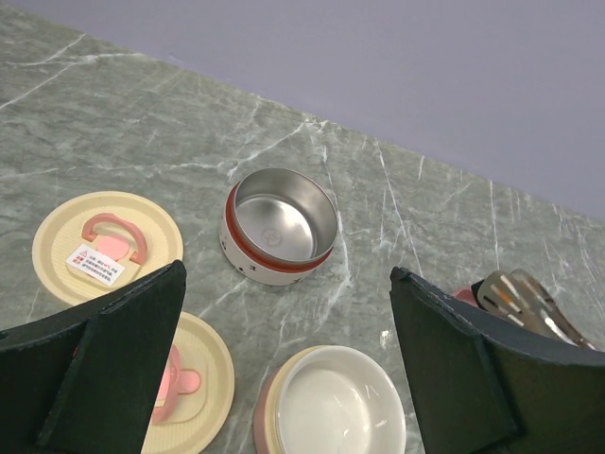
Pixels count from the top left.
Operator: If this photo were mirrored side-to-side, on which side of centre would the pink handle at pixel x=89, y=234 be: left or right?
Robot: right
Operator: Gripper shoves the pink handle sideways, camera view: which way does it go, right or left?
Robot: left
